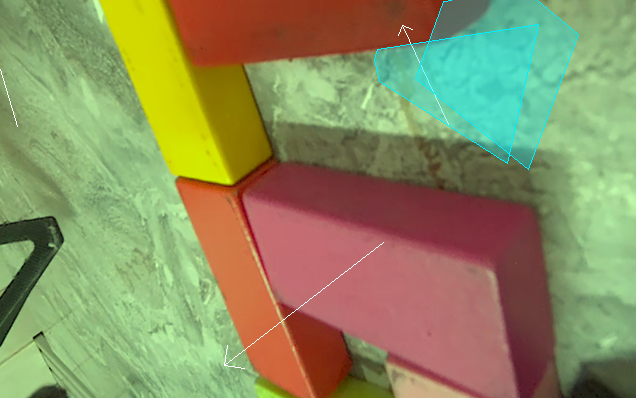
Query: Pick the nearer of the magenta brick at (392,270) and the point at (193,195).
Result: The magenta brick at (392,270).
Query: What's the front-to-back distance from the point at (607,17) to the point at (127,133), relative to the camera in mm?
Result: Approx. 127 millimetres.
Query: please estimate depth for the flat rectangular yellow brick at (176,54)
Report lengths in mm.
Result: Approx. 113 millimetres.
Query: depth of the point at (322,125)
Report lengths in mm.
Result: Approx. 116 millimetres.
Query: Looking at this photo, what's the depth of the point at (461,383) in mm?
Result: Approx. 101 millimetres.
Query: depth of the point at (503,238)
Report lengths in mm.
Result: Approx. 84 millimetres.
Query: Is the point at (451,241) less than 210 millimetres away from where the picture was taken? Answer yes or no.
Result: Yes.
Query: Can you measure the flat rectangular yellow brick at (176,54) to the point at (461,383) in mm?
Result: Approx. 82 millimetres.
